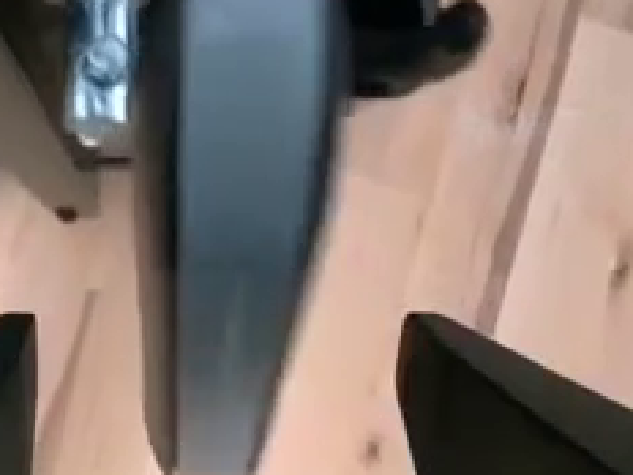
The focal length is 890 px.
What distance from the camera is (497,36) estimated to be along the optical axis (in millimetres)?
437

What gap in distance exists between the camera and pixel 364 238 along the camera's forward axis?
1.354 feet

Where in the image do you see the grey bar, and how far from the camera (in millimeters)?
(230,113), 67 millimeters

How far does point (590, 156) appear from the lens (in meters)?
0.44

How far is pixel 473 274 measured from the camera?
0.42 meters

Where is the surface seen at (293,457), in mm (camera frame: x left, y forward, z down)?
(12, 396, 96)

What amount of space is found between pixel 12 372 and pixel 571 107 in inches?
15.57

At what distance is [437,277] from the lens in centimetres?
41.9

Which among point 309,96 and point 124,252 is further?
point 124,252

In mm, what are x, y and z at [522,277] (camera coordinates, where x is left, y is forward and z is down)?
(-91, 429, 18)

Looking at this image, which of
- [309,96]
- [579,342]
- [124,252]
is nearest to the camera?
[309,96]

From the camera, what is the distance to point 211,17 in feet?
0.21

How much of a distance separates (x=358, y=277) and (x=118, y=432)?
127 millimetres

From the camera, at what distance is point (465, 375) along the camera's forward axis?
9.4 centimetres

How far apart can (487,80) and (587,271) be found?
0.10m

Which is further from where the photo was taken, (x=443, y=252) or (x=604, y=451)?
(x=443, y=252)

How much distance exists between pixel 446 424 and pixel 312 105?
0.149 feet

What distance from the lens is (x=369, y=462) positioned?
15.92 inches
